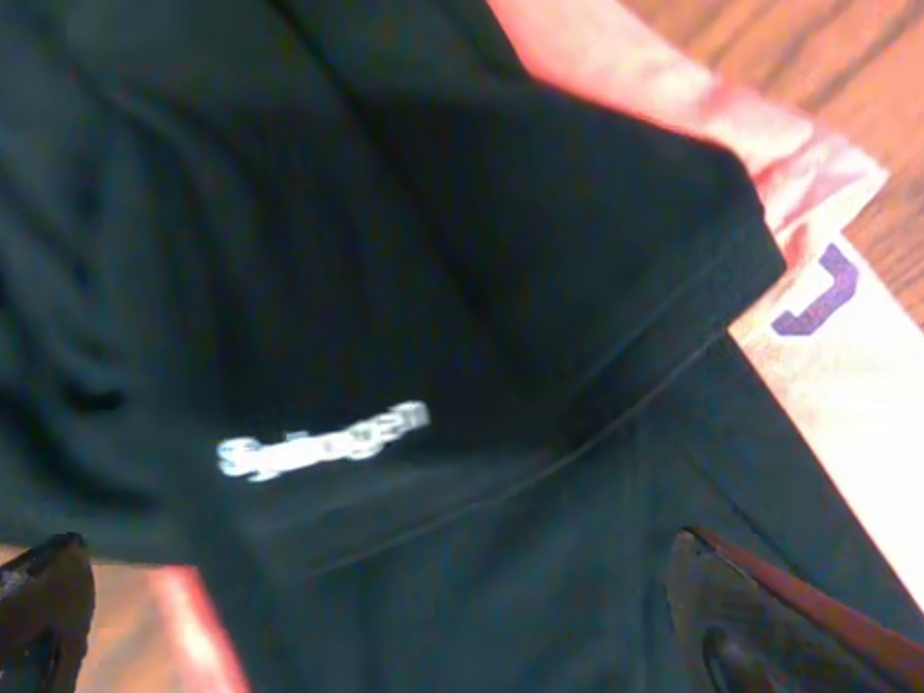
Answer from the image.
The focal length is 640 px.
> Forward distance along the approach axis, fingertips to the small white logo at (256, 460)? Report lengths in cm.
7.6
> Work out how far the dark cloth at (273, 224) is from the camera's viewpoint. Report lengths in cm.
19.4
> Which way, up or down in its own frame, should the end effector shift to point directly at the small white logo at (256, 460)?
down
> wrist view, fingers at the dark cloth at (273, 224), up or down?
up
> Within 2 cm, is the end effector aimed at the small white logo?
Nope
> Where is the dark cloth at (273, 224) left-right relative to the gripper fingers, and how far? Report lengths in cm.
left: 3.2
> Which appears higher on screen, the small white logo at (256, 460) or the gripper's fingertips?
The small white logo at (256, 460)
